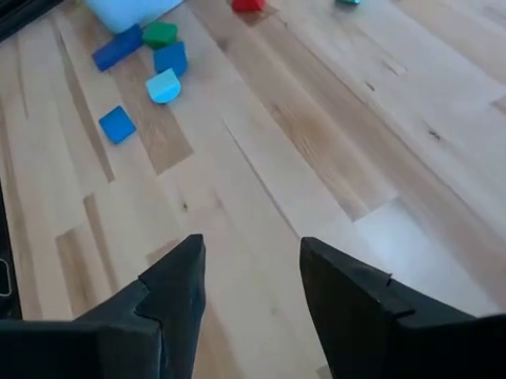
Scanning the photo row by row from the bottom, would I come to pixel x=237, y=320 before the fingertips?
Yes.
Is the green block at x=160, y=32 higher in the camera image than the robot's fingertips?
Yes.
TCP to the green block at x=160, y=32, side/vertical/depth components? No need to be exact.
Left by 0.09 m, then up by 0.09 m, then forward by 0.37 m.
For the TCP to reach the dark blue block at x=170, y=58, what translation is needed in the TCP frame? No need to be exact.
Left by 0.07 m, then up by 0.06 m, then forward by 0.33 m.
